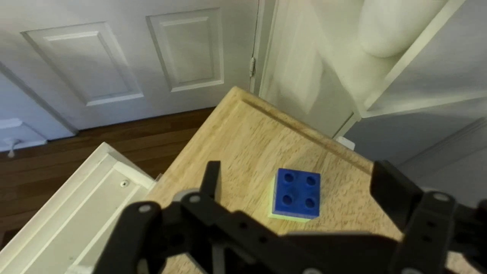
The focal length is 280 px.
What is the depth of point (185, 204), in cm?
11.2
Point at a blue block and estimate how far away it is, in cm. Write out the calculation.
Pixel: (296, 183)
Opposite edges: (294, 217), (300, 170)
Size in the image = sqrt((300 - 294)^2 + (217 - 170)^2) = 47 px
True size: about 3.2 cm
Depth = focal length * true size / size in the image = 280 * 3.2 / 47 = 19.1 cm
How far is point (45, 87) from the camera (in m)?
0.86
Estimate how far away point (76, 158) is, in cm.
103.3
